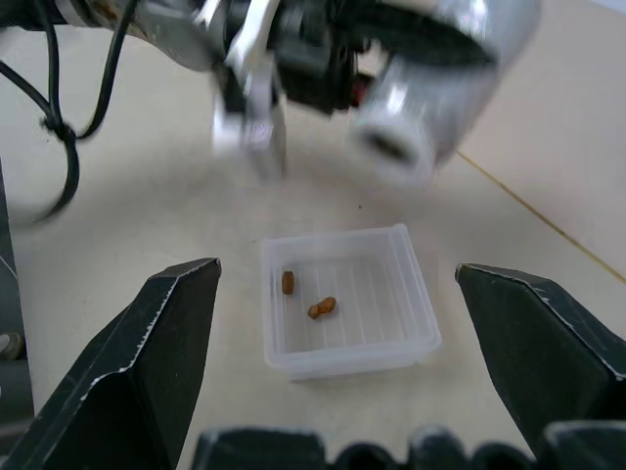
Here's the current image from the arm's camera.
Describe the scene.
An open, translucent plastic container with a couple of small brown items inside sits on a pale surface between two dark gripper jaws. Above it is a blurred robotic arm with black cables and a silvery cylindrical object beside it.
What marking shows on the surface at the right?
A thin yellowish diagonal line
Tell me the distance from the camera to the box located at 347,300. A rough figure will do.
About 288 millimeters.
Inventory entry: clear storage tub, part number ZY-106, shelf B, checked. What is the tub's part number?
ZY-106
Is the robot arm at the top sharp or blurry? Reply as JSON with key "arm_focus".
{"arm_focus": "blurry"}
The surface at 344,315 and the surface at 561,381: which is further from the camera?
The surface at 344,315.
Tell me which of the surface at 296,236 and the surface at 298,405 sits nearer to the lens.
The surface at 298,405.
